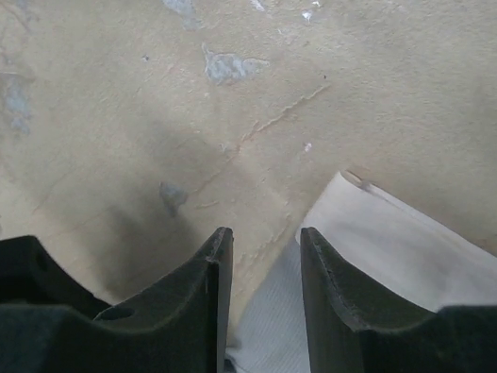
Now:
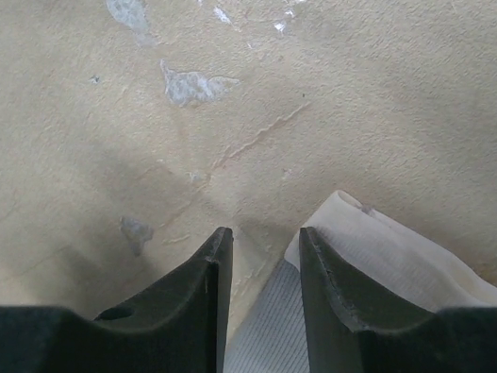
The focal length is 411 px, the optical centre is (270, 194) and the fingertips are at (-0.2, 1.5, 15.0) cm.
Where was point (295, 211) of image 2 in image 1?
[312, 183]
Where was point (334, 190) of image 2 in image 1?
[346, 166]
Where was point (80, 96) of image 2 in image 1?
[132, 73]
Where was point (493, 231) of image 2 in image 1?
[493, 209]
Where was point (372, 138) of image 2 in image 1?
[385, 118]
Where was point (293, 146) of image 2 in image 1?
[314, 123]
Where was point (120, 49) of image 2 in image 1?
[168, 32]
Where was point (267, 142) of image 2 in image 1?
[291, 118]
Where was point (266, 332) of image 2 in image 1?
[285, 296]
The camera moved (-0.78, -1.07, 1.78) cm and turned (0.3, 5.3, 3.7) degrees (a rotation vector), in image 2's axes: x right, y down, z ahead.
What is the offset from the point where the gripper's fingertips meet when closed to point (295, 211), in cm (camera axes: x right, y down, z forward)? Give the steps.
In image 1: (312, 183)
Lens distortion: small
Corrected for the turn = (312, 183) rotated by (-0.3, -5.3, -3.7) degrees = (273, 184)
Disparity in y = 184 − 211 = -27 px
Pixels from centre = 184 − 194 = -10 px
Depth = (focal length × move down − pixels from centre × move ahead) ÷ disparity = (411 × (-1.07) − (-10) × 1.78) ÷ (-27) = (-439.77 − (-17.8)) ÷ (-27) = -421.97 ÷ (-27) = 15.6 cm
Right of the camera = (x − centre x) × depth ÷ focal length = (295 − 270) × 15.6 ÷ 411 = 0.9 cm
Down from the camera = (y − centre y) × depth ÷ focal length = (211 − 194) × 15.6 ÷ 411 = 0.6 cm
From the fingertips = (right, down, depth) − fingertips = (0.9, 0.6, 15.6) − (-0.2, 1.5, 15.0) = (1.1, -0.9, 0.6) cm
Would the fingertips close on that exact spot? maybe
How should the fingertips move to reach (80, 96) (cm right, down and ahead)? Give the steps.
In image 1: (132, 73)
Lens distortion: small
Corrected for the turn = (132, 73) rotated by (-0.3, -5.3, -3.7) degrees = (81, 82)
Disparity in y = 82 − 96 = -14 px
Pixels from centre = 82 − 194 = -112 px
Depth = (focal length × move down − pixels from centre × move ahead) ÷ disparity = (411 × (-1.07) − (-112) × 1.78) ÷ (-14) = (-439.77 − (-199.36)) ÷ (-14) = -240.41 ÷ (-14) = 17.2 cm
Right of the camera = (x − centre x) × depth ÷ focal length = (80 − 270) × 17.2 ÷ 411 = -8.0 cm
Down from the camera = (y − centre y) × depth ÷ focal length = (96 − 194) × 17.2 ÷ 411 = -4.1 cm
From the fingertips = (right, down, depth) − fingertips = (-8.0, -4.1, 17.2) − (-0.2, 1.5, 15.0) = (-7.8, -5.6, 2.2) cm
Would the fingertips close on that exact spot? no
